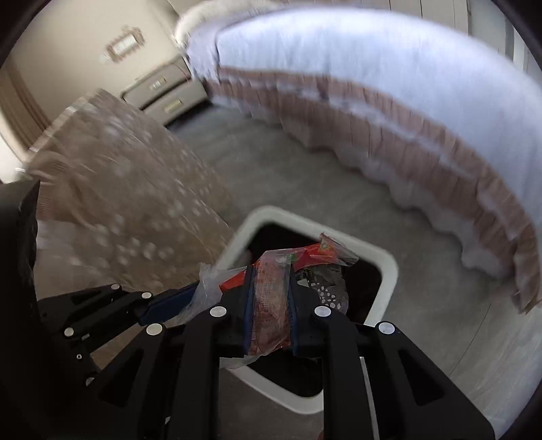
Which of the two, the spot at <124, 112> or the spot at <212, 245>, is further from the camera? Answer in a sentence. Depth comparison of the spot at <124, 112> and the spot at <212, 245>: the farther is the spot at <212, 245>.
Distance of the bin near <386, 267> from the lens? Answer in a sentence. The camera is separated from the bin near <386, 267> by 20.5 cm.
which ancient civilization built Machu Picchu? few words the Inca
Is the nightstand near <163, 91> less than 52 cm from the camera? No.
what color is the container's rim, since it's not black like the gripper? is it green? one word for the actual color White
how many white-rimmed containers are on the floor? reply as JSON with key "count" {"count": 1}
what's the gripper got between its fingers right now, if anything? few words a crumpled clear and red plastic wrapper
